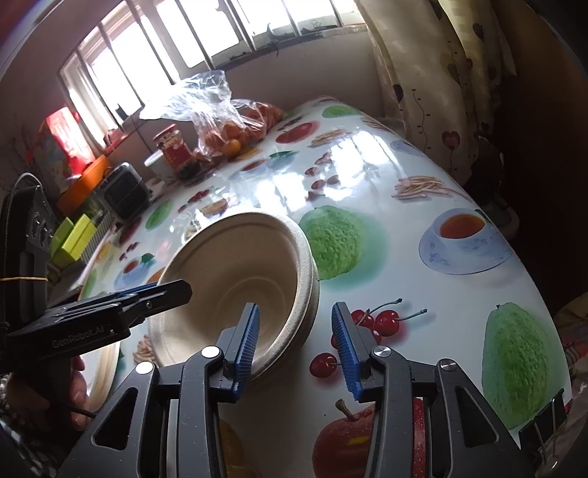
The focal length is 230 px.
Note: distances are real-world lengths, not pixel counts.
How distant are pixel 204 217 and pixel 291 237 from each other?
9.21 inches

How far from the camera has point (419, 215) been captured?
0.181 m

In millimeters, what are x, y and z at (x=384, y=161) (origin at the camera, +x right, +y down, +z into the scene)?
(112, -109, 249)

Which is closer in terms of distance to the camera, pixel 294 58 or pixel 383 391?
pixel 383 391

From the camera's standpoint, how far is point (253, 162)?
0.394 metres

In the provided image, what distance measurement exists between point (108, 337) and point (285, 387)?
0.386ft

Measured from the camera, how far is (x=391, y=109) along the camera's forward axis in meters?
0.561

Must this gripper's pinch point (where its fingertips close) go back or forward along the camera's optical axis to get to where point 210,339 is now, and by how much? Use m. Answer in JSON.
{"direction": "forward", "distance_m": 0.034}

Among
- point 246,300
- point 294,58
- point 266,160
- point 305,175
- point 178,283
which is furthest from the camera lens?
point 294,58

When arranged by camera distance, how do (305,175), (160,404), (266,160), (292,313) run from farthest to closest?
(266,160)
(305,175)
(292,313)
(160,404)

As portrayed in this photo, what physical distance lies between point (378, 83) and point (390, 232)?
0.648m

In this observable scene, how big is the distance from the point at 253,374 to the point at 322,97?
660mm

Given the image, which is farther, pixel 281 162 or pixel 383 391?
pixel 281 162

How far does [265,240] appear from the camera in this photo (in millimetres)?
169

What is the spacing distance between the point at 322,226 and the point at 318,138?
221mm

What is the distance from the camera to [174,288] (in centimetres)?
14.3

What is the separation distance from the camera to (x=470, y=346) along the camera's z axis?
10.3 cm

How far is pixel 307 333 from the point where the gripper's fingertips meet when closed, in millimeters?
20

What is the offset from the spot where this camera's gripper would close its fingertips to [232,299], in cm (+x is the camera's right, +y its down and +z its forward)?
(-5.2, 0.5, 5.4)

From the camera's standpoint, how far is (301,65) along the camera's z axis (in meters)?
0.506

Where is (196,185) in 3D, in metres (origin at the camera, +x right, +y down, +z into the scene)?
(-0.201, -0.134, 0.427)

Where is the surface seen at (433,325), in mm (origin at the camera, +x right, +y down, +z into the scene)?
(93, 50, 124)

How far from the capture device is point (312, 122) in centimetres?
42.1

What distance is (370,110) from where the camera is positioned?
61.0 centimetres

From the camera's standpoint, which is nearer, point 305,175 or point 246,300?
point 246,300

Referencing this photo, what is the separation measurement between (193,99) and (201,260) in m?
0.481

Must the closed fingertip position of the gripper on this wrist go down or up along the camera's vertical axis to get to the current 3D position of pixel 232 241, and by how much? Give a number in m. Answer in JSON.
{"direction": "up", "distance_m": 0.044}
